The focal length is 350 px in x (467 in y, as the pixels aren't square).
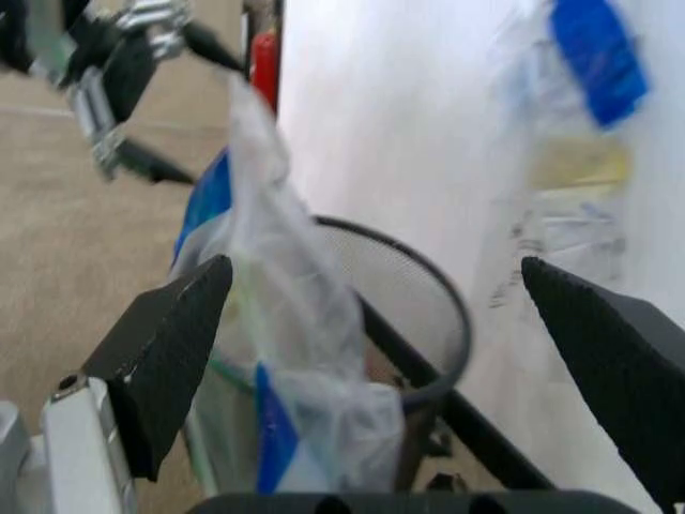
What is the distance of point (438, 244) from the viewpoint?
56.9 cm

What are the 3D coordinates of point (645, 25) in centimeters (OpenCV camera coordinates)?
(30.4, -17.3, 34.1)

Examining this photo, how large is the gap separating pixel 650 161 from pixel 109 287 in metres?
0.889

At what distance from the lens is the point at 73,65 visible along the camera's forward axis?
282mm

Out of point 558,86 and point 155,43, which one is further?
point 558,86

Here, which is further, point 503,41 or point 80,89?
point 503,41

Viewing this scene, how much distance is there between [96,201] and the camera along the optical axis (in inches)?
41.15

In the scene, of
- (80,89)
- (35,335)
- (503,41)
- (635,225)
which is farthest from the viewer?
(35,335)

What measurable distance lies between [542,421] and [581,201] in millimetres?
215

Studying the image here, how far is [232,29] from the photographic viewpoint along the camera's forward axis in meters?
2.043

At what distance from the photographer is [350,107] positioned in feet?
2.403

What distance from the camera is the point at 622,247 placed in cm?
36.8

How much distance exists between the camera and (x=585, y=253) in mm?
395

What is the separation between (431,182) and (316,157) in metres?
0.367

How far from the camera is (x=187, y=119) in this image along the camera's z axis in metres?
2.059

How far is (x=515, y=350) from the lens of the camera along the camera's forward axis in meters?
0.472

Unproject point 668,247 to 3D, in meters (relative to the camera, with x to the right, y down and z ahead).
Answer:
(0.325, -0.008, 0.339)

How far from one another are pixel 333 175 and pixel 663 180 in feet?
1.890

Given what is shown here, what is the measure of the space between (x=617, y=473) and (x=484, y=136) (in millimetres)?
345

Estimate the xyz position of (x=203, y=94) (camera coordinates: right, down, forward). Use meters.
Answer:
(-0.804, -0.728, 2.057)

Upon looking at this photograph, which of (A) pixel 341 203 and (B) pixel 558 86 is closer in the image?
(B) pixel 558 86

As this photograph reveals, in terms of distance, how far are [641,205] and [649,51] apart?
11.3cm

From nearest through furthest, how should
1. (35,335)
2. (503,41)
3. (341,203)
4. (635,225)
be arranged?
(635,225) < (503,41) < (35,335) < (341,203)
